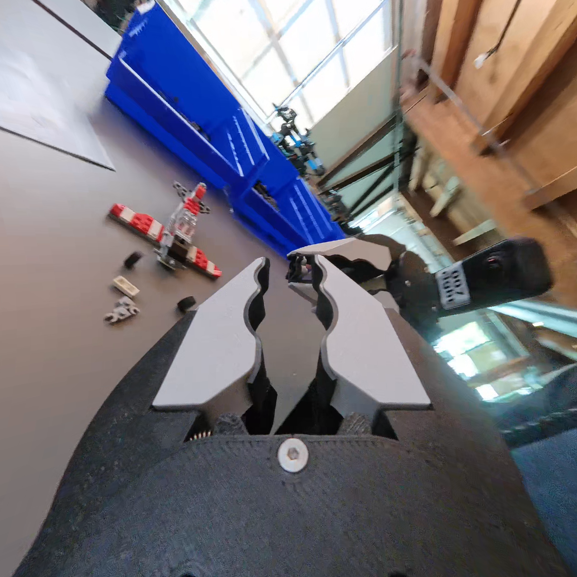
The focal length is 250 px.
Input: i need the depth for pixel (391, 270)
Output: about 0.8 feet
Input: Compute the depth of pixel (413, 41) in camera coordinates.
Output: about 11.9 feet
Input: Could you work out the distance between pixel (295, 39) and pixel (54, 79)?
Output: about 12.2 feet
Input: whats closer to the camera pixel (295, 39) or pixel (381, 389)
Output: pixel (381, 389)
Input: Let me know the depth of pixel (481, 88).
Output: about 11.8 feet
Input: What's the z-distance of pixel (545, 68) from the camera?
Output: about 8.1 feet
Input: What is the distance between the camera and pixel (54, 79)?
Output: about 0.8 feet
